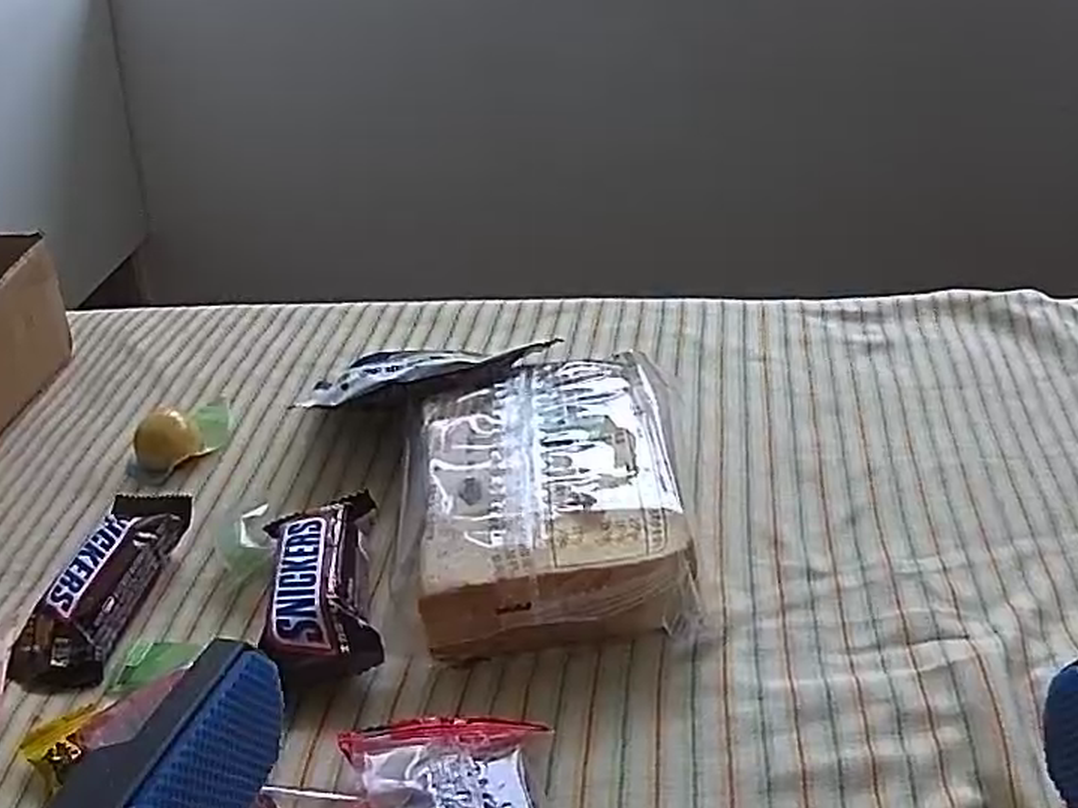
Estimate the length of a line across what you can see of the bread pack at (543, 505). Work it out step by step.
Real span ≈ 7.5 cm
Endpoints: (419, 523), (679, 486)
Span in the image = sqrt((679 - 419)^2 + (523 - 486)^2) = 263 px
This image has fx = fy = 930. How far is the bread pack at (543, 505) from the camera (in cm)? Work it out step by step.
Depth = focal length * real span / span in the image = 930 * 7.5 / 263 = 26.5 cm
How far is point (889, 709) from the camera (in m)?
0.235
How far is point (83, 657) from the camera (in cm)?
23.1
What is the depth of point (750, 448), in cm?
34.2
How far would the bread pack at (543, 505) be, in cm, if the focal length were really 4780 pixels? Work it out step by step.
Depth = focal length * real span / span in the image = 4780 * 7.5 / 263 = 136.3 cm
